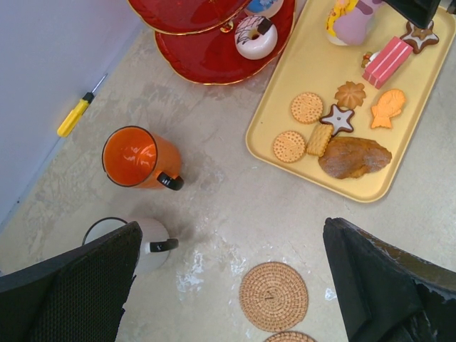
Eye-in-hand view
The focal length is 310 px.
1. Would it be a mistake to describe the star near (338, 117) as being to the left of the orange mug near (140, 157) in this photo?
yes
2. If you push the star near (338, 117) toward the centre of the photo, on which side of it are you, left or right?
right
